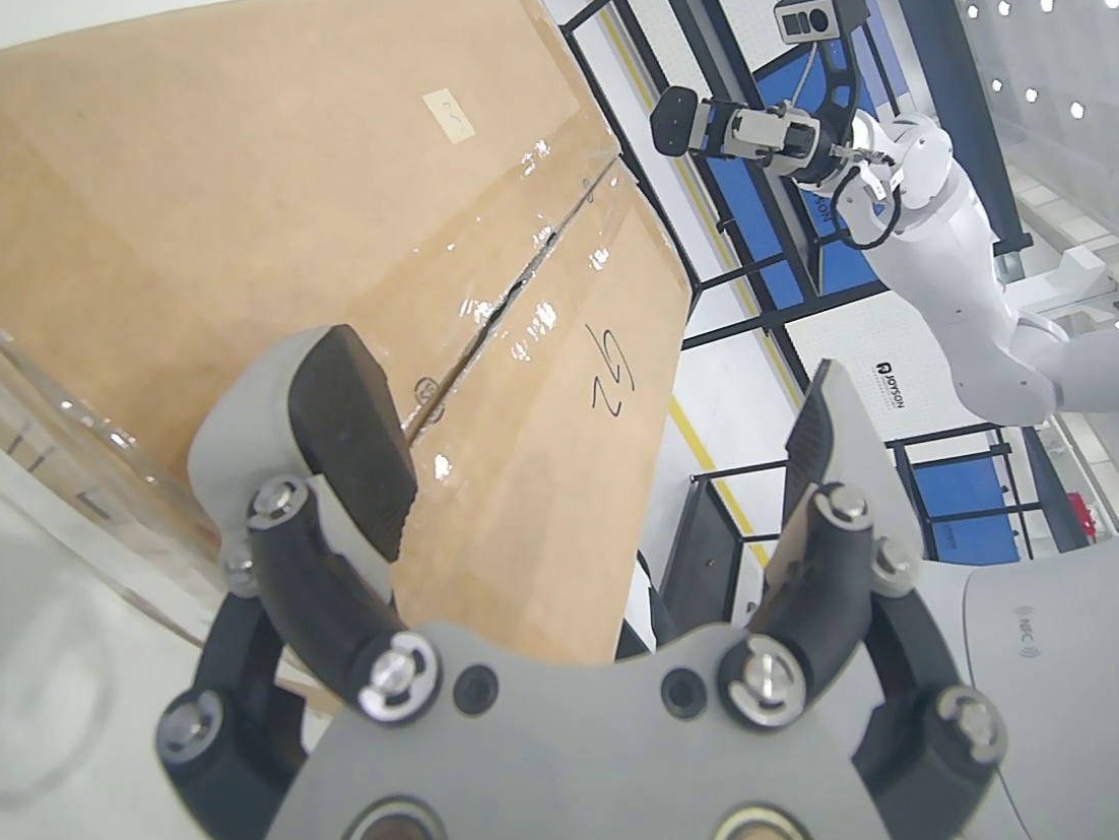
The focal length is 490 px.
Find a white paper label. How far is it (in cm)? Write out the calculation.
Position in the image: (442, 103)
Edge pixels: (433, 91), (465, 139)
Apparent size = √((465 − 433)² + (139 − 91)²) = 58 px
Physical size ≈ 2.1 cm
Depth = focal length × physical size / apparent size = 490 × 2.1 / 58 = 17.7 cm
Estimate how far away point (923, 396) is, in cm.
303.3
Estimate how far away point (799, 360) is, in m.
3.285
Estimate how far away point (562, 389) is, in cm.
20.6
